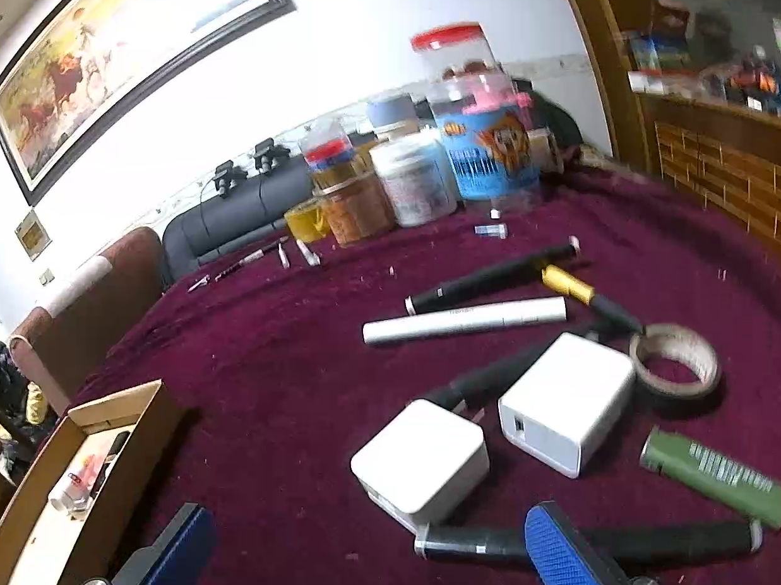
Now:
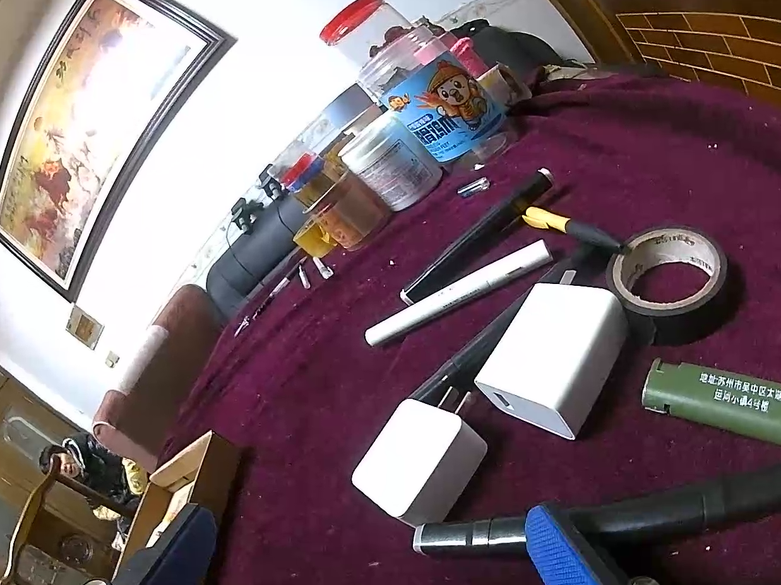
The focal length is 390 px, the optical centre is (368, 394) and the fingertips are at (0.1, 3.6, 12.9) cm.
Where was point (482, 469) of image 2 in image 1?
[481, 486]
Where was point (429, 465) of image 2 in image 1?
[450, 468]
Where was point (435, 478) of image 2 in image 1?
[453, 481]
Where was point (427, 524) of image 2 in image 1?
[431, 525]
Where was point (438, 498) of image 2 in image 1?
[448, 502]
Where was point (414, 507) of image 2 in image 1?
[428, 506]
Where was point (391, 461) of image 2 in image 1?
[401, 456]
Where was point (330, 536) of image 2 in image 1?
[300, 520]
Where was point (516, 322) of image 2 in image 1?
[543, 360]
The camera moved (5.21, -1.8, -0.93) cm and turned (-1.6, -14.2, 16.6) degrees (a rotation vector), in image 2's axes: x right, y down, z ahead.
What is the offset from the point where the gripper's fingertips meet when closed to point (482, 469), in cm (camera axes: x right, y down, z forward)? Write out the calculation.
Match in image 1: (481, 486)
Lens distortion: small
With the camera's turn undone = (481, 486) rotated by (1.6, 14.2, -16.6) degrees = (618, 430)
Shift in x = 618 - 482 = 136 px
Pixels from centre = 618 - 368 = 250 px
Depth = (focal length * move right - pixels from centre * move ahead) / shift = (390 * 5.21 - 250 * (-0.93)) / 136 = (2031.9 - (-232.5)) / 136 = 2264.4 / 136 = 16.7 cm
Right of the camera ≈ 5.0 cm
Down from the camera ≈ 3.3 cm
Offset = (right, down, depth) - fingertips = (5.0, 3.3, 16.7) - (0.1, 3.6, 12.9) = (4.9, -0.3, 3.8) cm
Between the fingers? no
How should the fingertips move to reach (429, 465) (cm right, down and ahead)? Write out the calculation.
Match in image 1: (450, 468)
Lens distortion: small
With the camera's turn undone = (450, 468) rotated by (1.6, 14.2, -16.6) degrees = (575, 420)
Shift in x = 575 - 429 = 146 px
Pixels from centre = 575 - 368 = 207 px
Depth = (focal length * move right - pixels from centre * move ahead) / shift = (390 * 5.21 - 207 * (-0.93)) / 146 = (2031.9 - (-192.51)) / 146 = 2224.41 / 146 = 15.2 cm
Right of the camera = (x - centre x) * depth / focal length = (429 - 368) * 15.2 / 390 = 2.4 cm
Down from the camera = (y - centre y) * depth / focal length = (465 - 394) * 15.2 / 390 = 2.8 cm
Offset = (right, down, depth) - fingertips = (2.4, 2.8, 15.2) - (0.1, 3.6, 12.9) = (2.3, -0.8, 2.3) cm
Between the fingers? no
